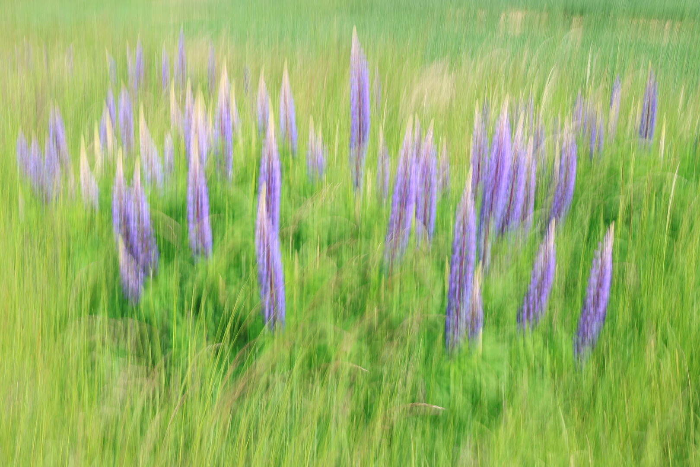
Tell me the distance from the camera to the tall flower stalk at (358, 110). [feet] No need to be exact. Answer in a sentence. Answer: It's about 7 ft away.
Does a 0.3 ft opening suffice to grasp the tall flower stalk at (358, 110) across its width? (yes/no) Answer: yes
